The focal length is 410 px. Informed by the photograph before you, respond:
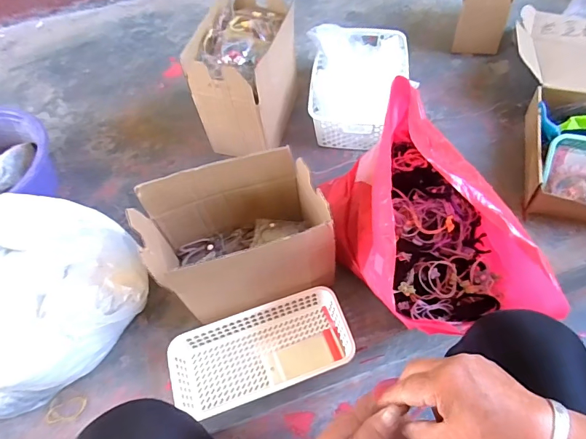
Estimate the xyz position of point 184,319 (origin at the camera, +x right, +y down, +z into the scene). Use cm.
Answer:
(-18.1, 17.0, 70.7)

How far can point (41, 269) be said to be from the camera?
2.211 ft

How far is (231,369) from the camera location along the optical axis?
2.126 feet

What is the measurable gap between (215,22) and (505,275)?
0.69 m

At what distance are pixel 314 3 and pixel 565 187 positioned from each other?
0.85m

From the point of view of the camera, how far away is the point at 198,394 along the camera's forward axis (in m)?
0.63

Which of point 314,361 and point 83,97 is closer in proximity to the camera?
point 314,361

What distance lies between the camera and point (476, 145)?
89.1 cm

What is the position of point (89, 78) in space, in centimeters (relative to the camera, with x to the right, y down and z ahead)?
(-50.5, -35.3, 109.3)

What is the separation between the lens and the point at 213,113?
804 millimetres

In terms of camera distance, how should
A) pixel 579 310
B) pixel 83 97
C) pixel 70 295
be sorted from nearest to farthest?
1. pixel 70 295
2. pixel 579 310
3. pixel 83 97

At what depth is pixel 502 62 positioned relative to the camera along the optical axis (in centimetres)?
98.7

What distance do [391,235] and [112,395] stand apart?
50.1cm

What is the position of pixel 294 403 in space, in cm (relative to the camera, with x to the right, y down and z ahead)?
(0.4, 35.0, 77.5)

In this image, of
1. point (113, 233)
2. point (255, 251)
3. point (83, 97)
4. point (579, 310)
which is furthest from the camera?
point (83, 97)

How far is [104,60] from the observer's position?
1128 mm

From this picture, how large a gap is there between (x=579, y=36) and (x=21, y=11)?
151.7cm

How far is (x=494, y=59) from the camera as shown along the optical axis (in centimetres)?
100.0

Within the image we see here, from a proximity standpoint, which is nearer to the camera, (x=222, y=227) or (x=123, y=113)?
(x=222, y=227)

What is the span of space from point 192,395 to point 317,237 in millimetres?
318

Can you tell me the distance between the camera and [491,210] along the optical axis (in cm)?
50.4

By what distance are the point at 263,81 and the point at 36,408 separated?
2.051 ft
